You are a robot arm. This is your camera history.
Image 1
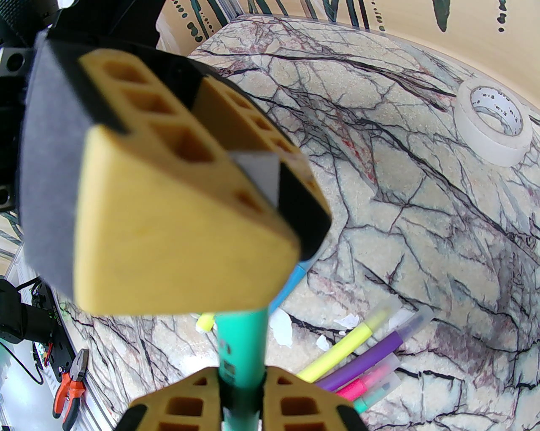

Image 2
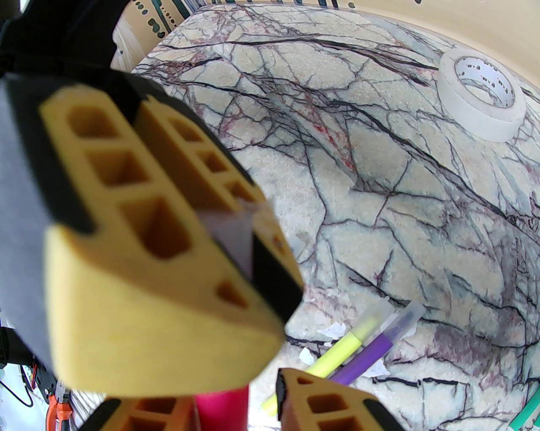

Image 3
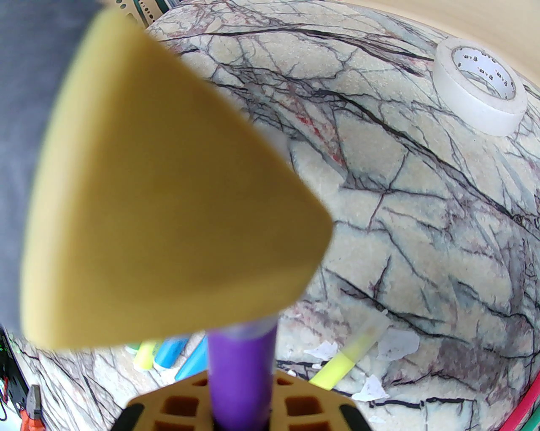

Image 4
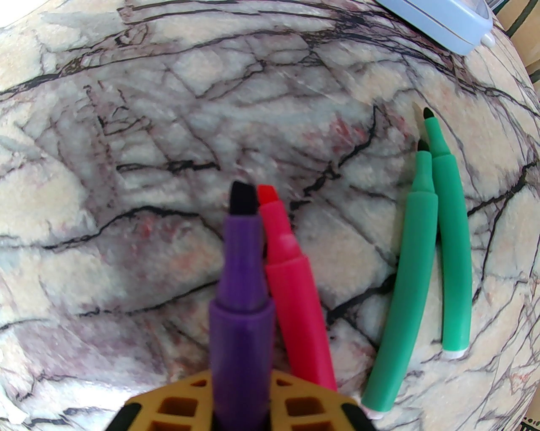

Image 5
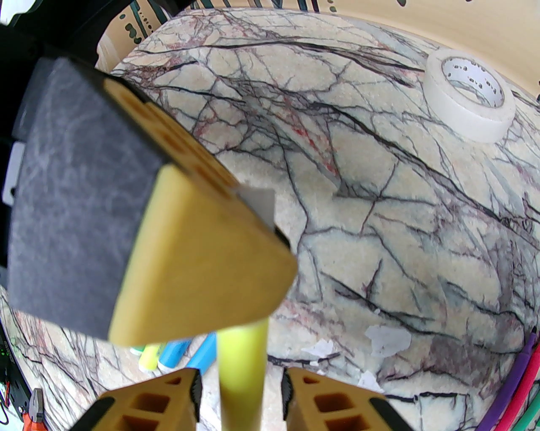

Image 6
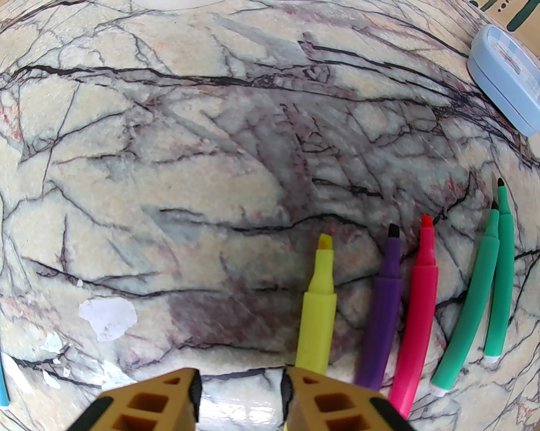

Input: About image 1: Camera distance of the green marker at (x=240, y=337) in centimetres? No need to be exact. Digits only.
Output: 7
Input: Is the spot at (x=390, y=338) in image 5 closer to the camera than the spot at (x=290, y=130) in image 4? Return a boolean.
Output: false
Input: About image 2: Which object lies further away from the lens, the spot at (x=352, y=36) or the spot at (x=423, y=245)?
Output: spot at (x=352, y=36)
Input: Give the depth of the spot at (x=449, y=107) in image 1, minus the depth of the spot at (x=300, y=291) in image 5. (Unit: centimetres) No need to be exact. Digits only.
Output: 6
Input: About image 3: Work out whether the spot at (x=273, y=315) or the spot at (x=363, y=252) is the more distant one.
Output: spot at (x=363, y=252)
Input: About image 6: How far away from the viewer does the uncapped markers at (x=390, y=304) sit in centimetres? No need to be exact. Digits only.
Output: 11
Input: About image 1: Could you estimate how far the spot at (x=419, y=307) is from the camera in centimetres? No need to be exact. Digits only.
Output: 20
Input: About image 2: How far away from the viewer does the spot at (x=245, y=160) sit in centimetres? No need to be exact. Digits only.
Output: 29
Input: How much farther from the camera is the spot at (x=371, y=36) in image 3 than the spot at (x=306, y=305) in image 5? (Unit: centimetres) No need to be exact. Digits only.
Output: 6
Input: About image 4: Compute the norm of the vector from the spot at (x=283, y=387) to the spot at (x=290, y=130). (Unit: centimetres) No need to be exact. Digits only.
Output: 9
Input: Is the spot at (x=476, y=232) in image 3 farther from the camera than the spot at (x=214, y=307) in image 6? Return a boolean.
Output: true
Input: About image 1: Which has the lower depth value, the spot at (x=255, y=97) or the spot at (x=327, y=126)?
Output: spot at (x=327, y=126)
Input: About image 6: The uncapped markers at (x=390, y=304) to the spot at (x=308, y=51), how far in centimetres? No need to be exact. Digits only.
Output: 15
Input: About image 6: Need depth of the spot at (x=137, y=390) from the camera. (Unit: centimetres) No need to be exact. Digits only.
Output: 7
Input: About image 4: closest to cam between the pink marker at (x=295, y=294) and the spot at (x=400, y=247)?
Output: pink marker at (x=295, y=294)
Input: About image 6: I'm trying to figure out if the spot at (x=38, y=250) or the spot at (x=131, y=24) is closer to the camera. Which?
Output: spot at (x=38, y=250)
